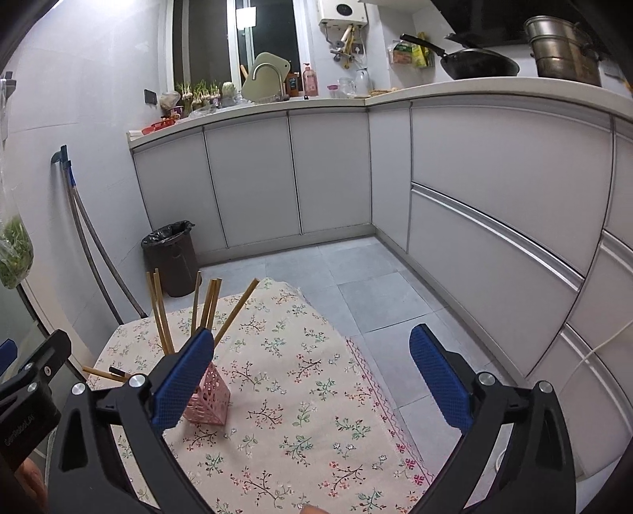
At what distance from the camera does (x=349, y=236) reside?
1375 mm

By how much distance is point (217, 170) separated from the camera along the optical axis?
3.429 feet

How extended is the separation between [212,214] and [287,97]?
88.0cm

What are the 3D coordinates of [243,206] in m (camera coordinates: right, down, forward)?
(-0.342, -0.274, 1.162)

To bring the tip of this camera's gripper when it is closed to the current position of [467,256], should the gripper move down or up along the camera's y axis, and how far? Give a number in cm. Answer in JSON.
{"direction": "up", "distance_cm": 5.3}

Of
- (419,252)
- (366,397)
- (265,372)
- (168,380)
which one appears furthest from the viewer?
(419,252)

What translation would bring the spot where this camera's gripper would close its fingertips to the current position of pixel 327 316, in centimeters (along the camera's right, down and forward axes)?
(5.4, 16.5, 74.4)

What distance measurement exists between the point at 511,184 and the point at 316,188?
924mm

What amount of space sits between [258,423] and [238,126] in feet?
3.69

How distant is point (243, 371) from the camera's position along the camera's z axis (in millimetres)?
382

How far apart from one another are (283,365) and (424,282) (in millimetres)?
799

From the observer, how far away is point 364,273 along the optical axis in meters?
1.09

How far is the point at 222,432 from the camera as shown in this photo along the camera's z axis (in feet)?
0.94

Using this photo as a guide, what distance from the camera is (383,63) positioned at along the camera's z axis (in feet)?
3.72

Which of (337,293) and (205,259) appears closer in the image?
(337,293)

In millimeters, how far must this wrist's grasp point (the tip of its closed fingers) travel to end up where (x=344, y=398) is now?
268

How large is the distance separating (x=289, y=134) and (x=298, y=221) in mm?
456

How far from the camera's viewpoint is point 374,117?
100.5 centimetres

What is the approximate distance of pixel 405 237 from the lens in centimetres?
101.9

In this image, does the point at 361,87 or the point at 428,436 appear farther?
the point at 361,87

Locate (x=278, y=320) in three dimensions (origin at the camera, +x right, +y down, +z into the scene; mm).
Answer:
(-70, 121, 491)

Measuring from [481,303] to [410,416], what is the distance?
390mm

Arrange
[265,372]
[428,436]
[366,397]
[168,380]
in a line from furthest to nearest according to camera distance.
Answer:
[428,436] → [265,372] → [366,397] → [168,380]

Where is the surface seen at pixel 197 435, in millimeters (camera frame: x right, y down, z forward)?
(-178, 270, 275)

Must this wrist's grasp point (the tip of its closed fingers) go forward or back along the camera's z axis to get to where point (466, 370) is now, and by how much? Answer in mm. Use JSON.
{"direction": "back", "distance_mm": 58}

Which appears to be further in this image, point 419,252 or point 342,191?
point 342,191

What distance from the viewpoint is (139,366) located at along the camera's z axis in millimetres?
381
